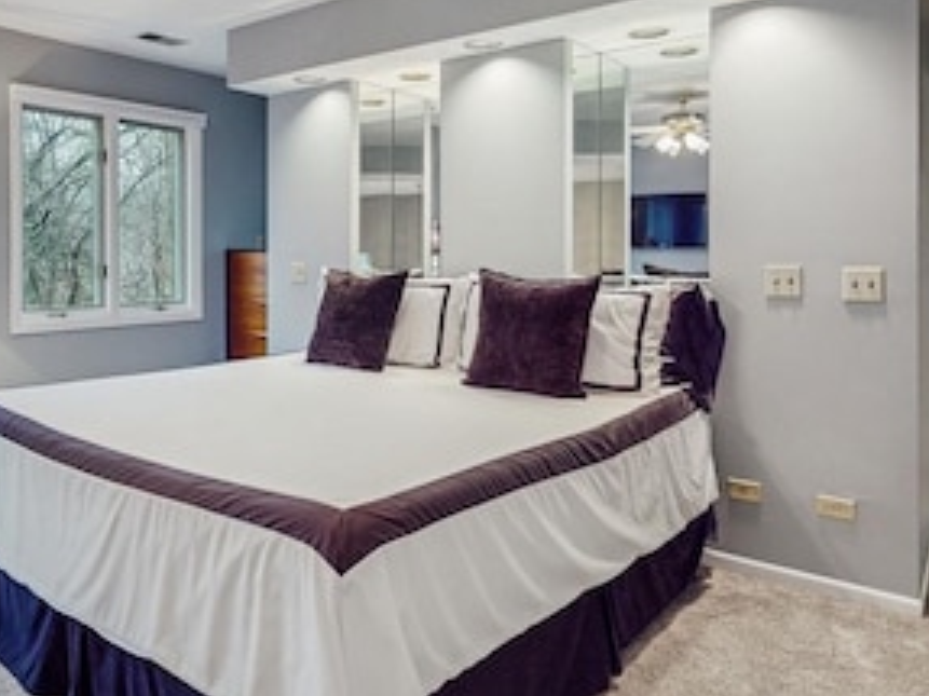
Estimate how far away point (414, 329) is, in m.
3.684
